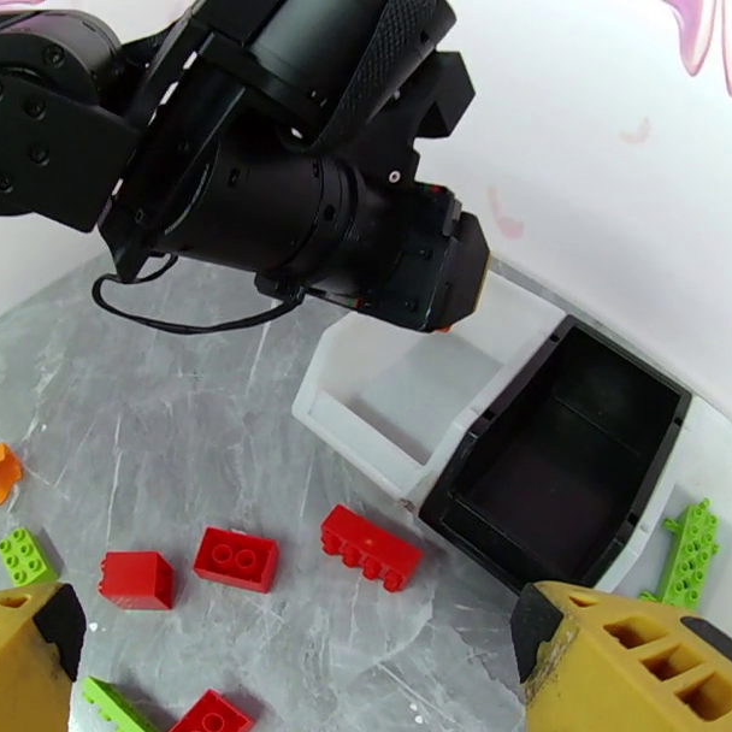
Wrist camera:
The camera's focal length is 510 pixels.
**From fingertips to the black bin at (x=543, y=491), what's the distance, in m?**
approximately 0.299 metres

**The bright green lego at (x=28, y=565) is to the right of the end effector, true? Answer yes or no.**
no

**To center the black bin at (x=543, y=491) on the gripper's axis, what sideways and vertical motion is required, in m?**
right 0.180 metres / down 0.143 metres

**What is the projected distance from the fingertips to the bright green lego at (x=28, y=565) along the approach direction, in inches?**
approximately 6.0 inches

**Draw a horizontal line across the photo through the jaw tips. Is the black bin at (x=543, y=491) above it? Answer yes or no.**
yes

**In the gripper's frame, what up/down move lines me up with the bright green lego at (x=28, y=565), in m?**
down 0.185 metres

